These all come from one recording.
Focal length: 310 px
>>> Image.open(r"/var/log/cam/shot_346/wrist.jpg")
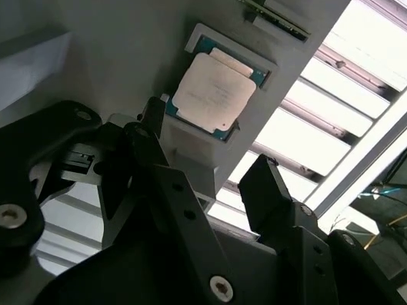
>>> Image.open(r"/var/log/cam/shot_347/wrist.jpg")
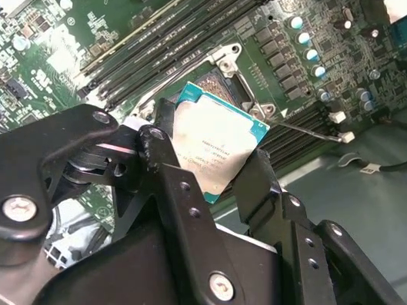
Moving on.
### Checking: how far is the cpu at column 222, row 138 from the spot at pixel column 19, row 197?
approximately 3.8 inches

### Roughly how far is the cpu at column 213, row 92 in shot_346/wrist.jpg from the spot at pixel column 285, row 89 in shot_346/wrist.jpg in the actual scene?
approximately 2.0 inches

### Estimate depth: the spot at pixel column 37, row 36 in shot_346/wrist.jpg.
approximately 6.5 inches

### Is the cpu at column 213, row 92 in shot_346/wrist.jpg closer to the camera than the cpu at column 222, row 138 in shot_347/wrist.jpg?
no

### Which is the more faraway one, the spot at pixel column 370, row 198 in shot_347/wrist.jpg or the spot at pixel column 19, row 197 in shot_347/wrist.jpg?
the spot at pixel column 370, row 198 in shot_347/wrist.jpg

